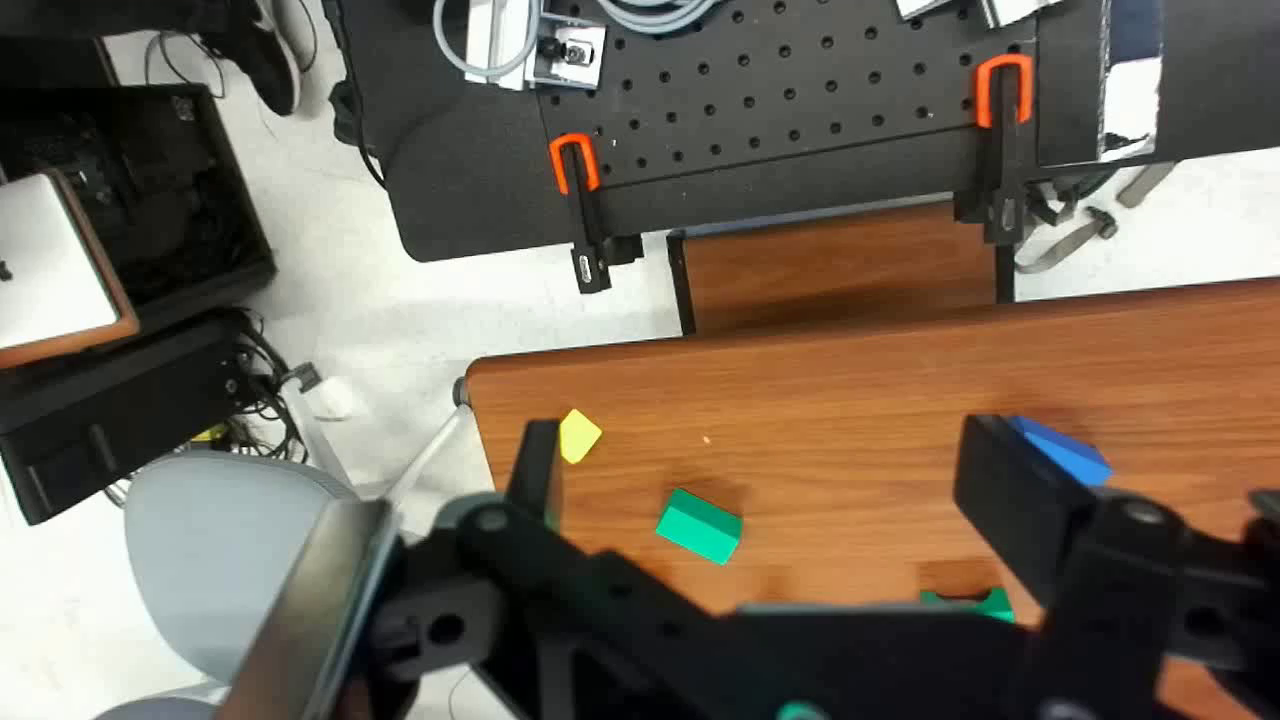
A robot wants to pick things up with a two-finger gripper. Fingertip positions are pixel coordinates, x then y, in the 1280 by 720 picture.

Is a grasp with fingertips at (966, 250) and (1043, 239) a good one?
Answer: No

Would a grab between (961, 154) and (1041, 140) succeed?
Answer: Yes

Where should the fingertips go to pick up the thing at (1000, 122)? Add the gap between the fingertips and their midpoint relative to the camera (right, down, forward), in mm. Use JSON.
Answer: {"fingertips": [[965, 161], [1037, 150]], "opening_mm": 39, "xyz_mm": [217, -124, 443]}

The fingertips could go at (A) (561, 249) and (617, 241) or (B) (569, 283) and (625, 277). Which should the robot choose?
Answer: A

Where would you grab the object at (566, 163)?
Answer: [[563, 216], [612, 209]]

